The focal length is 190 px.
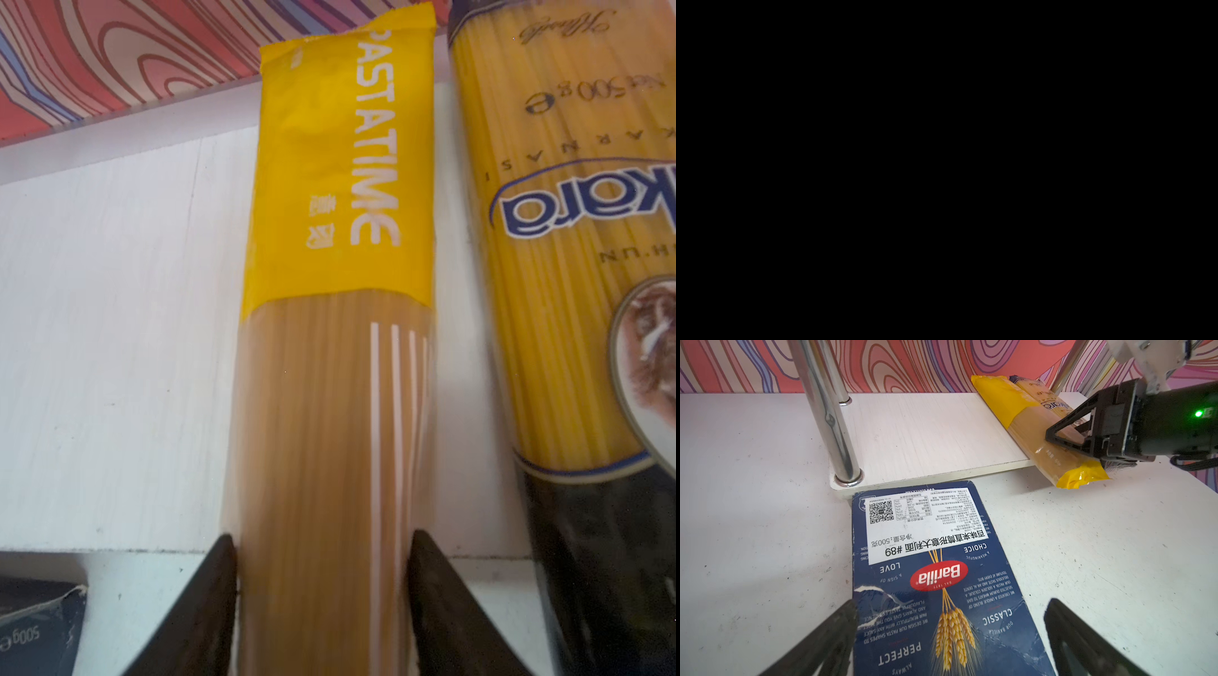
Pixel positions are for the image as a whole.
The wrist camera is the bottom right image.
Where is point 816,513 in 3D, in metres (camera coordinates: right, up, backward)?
(-0.178, -0.011, -0.251)

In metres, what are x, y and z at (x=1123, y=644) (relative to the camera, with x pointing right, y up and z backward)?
(0.203, -0.154, -0.221)

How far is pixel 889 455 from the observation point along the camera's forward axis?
0.813ft

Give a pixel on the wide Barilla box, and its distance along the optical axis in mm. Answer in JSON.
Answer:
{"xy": [935, 573], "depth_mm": 162}

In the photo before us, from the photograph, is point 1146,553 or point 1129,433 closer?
point 1129,433

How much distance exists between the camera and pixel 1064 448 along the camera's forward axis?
0.260 meters

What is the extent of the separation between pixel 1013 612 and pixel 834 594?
18.4 centimetres

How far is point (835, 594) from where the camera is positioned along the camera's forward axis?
0.203 m

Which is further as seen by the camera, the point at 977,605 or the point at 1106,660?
the point at 977,605

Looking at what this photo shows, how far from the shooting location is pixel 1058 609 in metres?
0.084

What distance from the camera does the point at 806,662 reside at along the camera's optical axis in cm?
6.5

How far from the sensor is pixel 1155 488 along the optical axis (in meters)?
0.417

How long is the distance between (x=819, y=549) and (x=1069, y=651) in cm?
25.4

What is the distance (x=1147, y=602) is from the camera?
0.256 m

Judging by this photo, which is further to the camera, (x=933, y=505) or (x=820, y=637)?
(x=933, y=505)

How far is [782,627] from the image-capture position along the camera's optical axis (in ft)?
0.589
